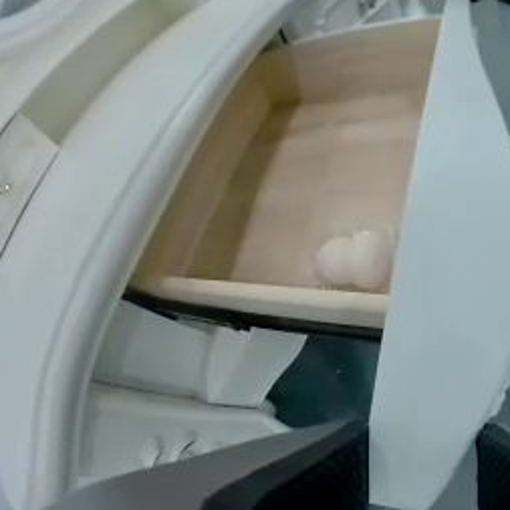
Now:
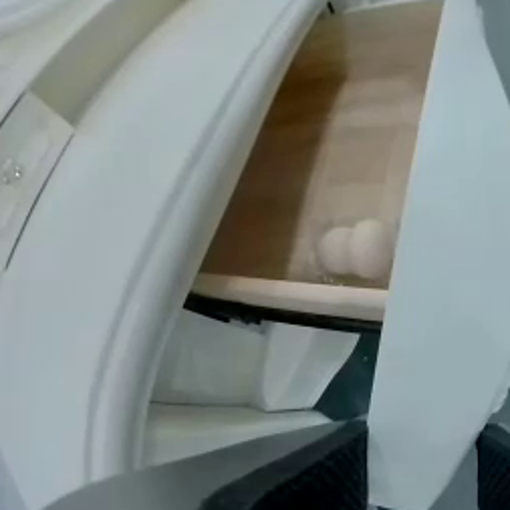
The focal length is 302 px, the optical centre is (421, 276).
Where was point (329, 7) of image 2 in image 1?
[281, 35]
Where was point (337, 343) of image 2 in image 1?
[281, 345]
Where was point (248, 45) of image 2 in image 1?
[191, 80]
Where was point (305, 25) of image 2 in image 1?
[251, 52]
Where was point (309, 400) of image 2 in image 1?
[254, 398]
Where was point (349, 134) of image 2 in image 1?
[298, 152]
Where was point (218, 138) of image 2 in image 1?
[155, 161]
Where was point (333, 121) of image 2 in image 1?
[286, 142]
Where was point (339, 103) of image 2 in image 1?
[294, 125]
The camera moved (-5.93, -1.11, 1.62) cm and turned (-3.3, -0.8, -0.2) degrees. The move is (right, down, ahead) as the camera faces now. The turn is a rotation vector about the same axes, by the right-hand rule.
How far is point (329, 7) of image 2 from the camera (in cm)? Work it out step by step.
Match in image 1: (281, 35)
Lens distortion: too large to triangulate
Estimated depth ≈ 26.4 cm
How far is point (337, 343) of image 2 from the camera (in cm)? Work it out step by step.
Match in image 1: (281, 345)
Lens distortion: too large to triangulate
Estimated depth ≈ 27.6 cm
